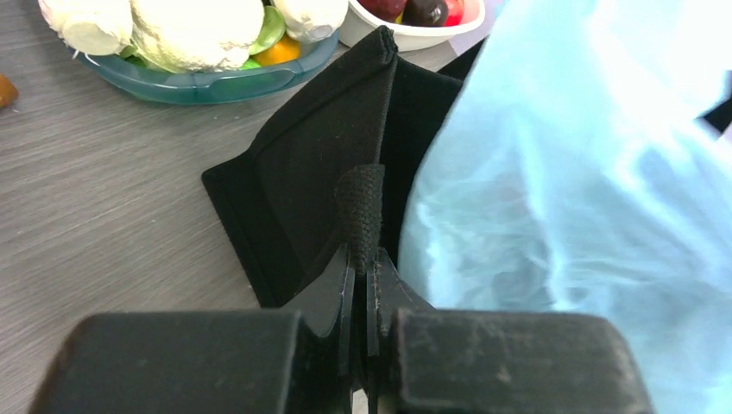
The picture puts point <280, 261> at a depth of 32.8 cm.
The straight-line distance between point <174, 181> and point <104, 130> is 7.1 cm.
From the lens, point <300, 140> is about 17.8 cm away.
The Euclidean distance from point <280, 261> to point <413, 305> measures 25.8 cm.
